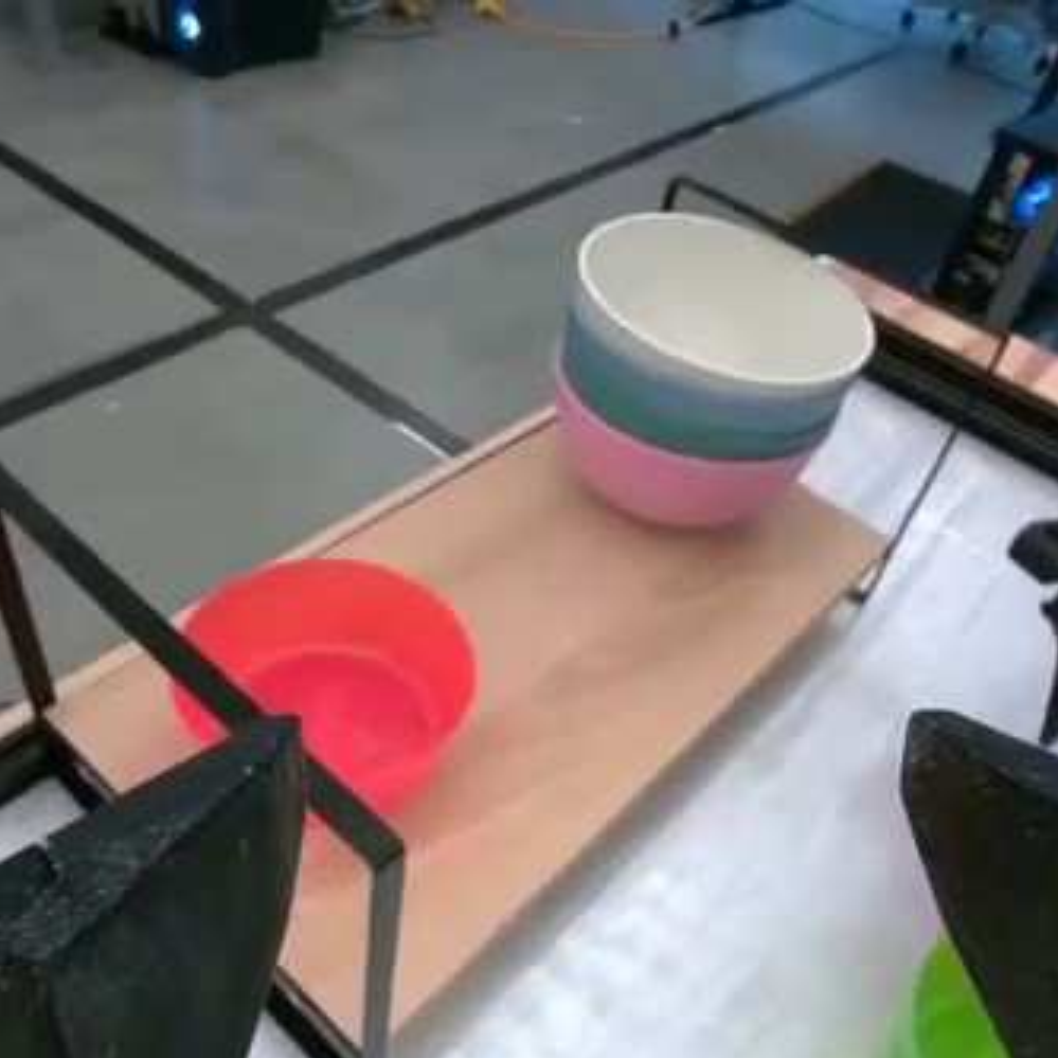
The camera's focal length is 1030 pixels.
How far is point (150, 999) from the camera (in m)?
0.07
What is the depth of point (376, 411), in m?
2.03
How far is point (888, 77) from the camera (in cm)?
400.6
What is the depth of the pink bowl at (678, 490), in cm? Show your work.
True size ~ 11.4 cm
Opposite edges: (563, 436), (776, 499)
Size in pixels = sqrt((776 - 563)**2 + (499 - 436)**2) = 222 px
Depth = focal length * true size / size in pixels = 1030 * 11.4 / 222 = 52.9 cm
